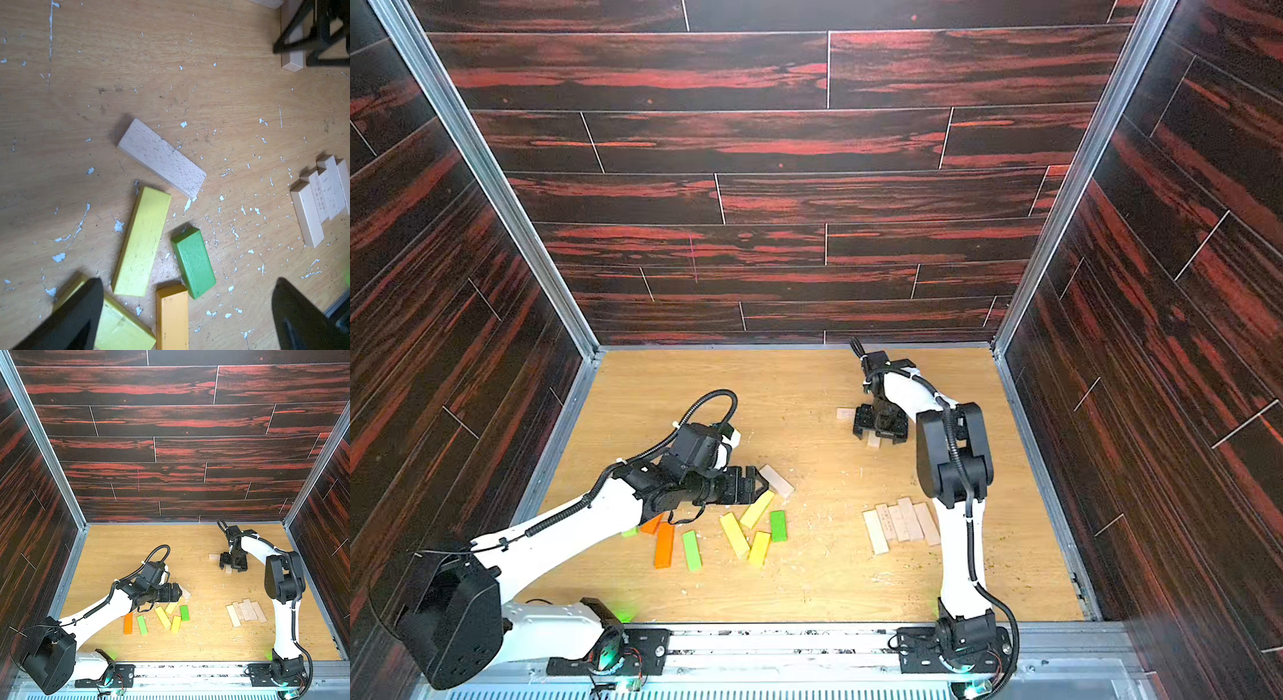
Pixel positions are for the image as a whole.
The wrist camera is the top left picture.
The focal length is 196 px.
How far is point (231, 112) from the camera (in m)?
0.243
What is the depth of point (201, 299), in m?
0.220
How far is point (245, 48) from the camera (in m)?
0.257
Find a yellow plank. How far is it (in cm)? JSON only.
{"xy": [141, 241], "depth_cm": 17.6}
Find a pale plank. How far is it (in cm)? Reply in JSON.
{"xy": [161, 158], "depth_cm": 18.7}
